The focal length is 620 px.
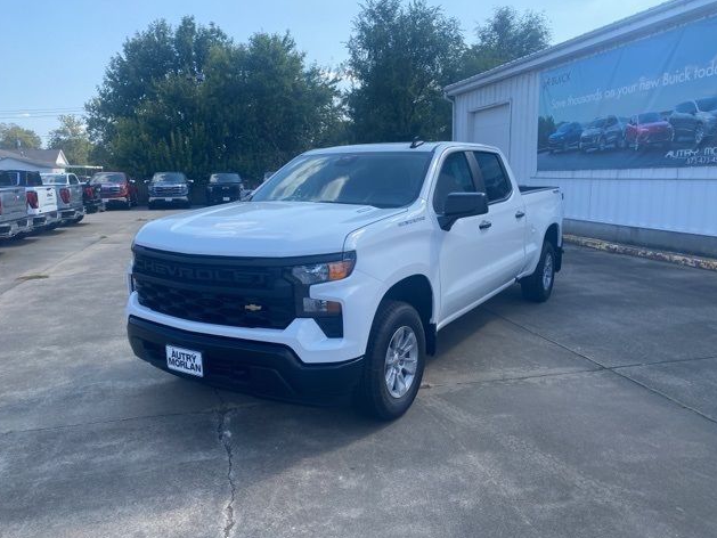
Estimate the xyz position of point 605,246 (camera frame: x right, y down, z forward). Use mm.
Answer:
(5087, -457, 12717)

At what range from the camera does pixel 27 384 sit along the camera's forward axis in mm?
5242

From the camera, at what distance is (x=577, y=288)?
8.89 meters

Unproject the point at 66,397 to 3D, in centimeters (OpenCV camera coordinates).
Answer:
(-235, 103, 497)

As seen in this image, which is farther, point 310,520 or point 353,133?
point 353,133

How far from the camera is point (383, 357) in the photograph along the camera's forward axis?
13.3 ft

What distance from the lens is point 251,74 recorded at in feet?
119

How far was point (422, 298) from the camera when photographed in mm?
4751

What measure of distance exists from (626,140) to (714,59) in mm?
2304

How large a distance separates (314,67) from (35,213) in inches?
1010

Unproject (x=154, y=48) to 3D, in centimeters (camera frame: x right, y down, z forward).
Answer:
(-1601, -1731, 4842)

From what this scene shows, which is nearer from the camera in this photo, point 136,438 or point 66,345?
point 136,438

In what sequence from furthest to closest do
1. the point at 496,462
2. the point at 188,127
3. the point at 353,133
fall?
1. the point at 188,127
2. the point at 353,133
3. the point at 496,462

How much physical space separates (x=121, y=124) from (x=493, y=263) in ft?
116

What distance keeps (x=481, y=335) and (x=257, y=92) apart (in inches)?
1276

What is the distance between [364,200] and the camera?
16.6 ft

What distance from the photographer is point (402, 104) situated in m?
29.1

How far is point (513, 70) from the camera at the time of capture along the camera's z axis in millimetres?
15824

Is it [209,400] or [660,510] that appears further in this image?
[209,400]

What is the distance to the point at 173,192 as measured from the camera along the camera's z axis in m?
30.0

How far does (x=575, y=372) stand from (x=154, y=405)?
11.6ft

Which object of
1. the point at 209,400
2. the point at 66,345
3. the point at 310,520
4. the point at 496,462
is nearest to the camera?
the point at 310,520

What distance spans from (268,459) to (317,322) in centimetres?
94
